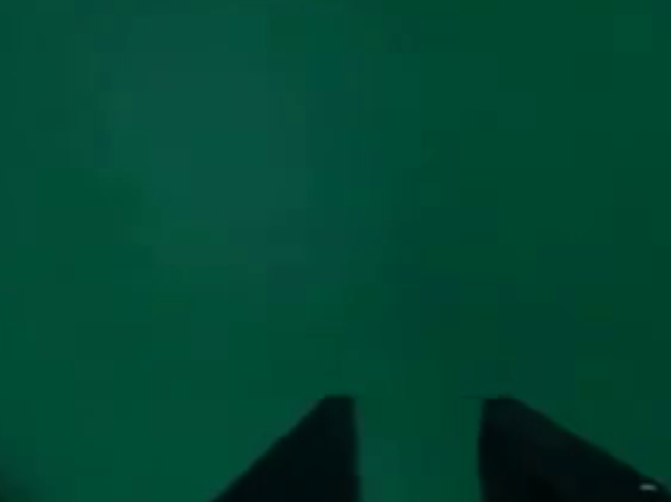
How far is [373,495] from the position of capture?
0.183 m

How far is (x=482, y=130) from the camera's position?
181mm

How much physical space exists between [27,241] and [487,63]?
0.117 m

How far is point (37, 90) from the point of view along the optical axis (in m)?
0.194

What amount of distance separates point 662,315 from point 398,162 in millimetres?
69

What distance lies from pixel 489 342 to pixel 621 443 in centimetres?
3.8

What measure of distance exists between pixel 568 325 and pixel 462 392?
29 mm

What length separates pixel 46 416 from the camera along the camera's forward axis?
0.193 m

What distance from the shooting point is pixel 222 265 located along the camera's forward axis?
0.616ft

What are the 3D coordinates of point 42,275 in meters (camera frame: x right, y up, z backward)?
(-0.072, -0.006, -0.193)

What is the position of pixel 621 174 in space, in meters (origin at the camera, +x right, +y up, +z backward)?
(0.064, 0.017, -0.177)

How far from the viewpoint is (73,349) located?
0.631 ft

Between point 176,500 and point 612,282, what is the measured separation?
11.5 cm

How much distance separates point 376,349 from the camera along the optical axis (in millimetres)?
183

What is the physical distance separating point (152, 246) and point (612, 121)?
0.110 m

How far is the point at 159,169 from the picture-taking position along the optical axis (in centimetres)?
19.0

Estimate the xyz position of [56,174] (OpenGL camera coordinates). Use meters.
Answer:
(-0.067, 0.018, -0.193)

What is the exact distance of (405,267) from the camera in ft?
0.599
